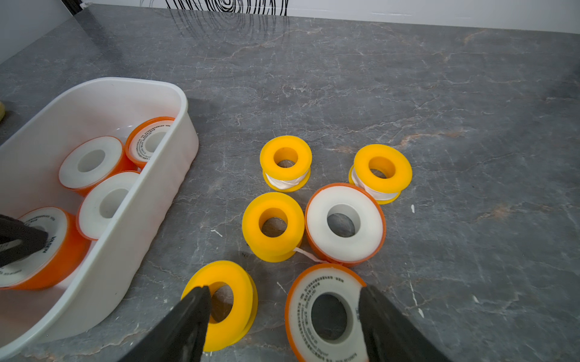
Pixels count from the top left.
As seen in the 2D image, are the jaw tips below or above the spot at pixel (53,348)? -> In the 2D image, the jaw tips are above the spot at pixel (53,348).
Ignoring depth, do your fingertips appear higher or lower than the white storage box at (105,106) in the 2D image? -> In the 2D image, the fingertips appear lower than the white storage box at (105,106).
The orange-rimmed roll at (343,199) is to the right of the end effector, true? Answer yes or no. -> yes
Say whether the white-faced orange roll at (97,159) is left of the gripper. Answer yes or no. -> yes
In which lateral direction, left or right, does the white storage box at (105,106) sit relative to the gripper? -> Left, that's it.
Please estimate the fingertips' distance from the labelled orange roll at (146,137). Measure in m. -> About 0.249 m from the labelled orange roll at (146,137).
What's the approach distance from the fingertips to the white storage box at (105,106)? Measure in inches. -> It's 8.2 in.
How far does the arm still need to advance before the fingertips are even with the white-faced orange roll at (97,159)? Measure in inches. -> I'd say 6.3 in.
